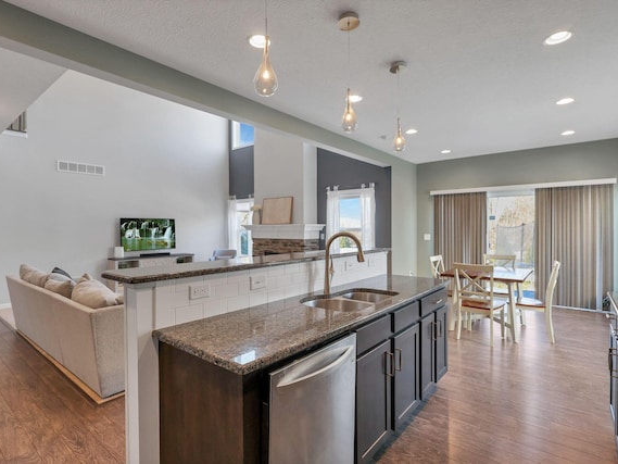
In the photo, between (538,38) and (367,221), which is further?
(367,221)

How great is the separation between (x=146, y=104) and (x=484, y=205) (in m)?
7.40

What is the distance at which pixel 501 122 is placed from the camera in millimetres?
4321

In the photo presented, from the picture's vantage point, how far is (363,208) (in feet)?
21.8

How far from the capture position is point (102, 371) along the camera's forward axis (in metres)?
2.62

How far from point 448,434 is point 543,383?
131 centimetres

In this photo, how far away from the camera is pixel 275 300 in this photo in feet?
6.99

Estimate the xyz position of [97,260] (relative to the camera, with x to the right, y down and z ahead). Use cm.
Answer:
(-428, 57, 683)

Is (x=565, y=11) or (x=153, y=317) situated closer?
(x=153, y=317)

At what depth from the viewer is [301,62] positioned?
276cm

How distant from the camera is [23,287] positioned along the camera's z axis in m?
3.68

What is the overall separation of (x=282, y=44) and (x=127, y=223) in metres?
6.04

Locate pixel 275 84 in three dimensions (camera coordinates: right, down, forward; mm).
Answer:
(-184, -804, 1851)

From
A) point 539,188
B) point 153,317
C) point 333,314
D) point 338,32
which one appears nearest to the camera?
point 153,317

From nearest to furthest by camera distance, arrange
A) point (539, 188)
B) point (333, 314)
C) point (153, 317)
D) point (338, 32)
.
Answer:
point (153, 317) < point (333, 314) < point (338, 32) < point (539, 188)

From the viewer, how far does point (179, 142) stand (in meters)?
8.25

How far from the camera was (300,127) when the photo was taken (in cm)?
422

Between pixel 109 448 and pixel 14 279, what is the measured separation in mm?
2976

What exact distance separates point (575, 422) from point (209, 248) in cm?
786

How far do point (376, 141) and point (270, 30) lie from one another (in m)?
3.26

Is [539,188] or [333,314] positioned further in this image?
[539,188]

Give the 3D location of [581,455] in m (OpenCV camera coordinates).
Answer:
(1.61, 1.32, 2.02)

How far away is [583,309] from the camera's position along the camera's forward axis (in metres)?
5.42
